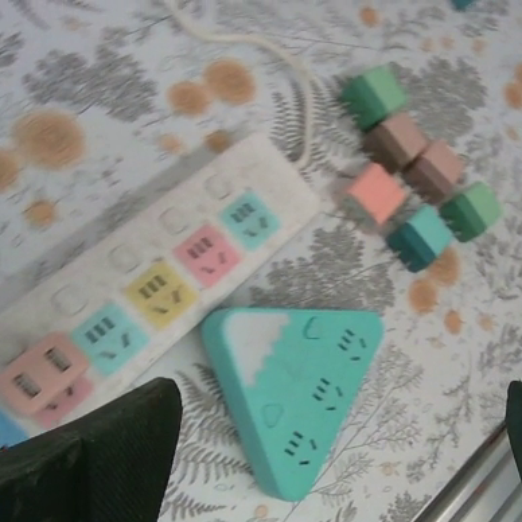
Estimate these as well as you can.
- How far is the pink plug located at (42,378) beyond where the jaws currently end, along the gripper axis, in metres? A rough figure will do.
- Close to 0.06 m.
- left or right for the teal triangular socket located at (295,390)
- The teal triangular socket located at (295,390)? left.
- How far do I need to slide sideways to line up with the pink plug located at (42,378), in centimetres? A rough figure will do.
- Around 15 cm left.
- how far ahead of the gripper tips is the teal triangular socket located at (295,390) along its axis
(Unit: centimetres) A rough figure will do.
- About 11 cm along the axis.
